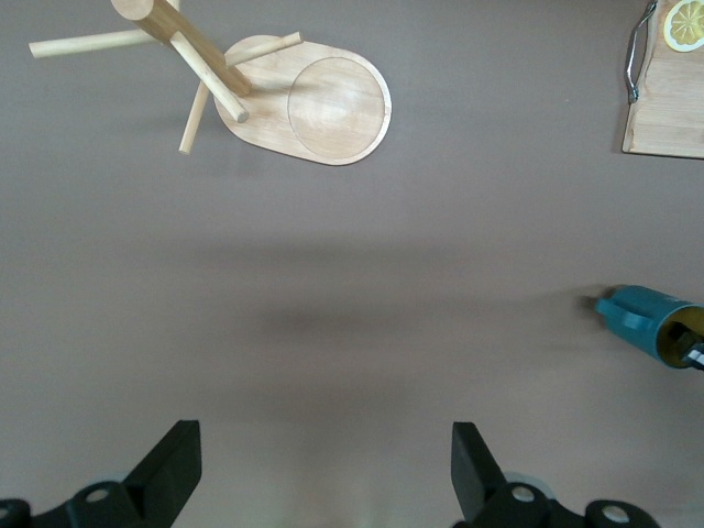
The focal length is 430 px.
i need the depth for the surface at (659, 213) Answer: 58.1 cm
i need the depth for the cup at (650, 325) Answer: 49.0 cm
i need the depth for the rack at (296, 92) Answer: 51.7 cm
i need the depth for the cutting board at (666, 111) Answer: 53.4 cm
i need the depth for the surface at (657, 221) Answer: 58.4 cm
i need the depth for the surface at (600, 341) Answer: 62.4 cm
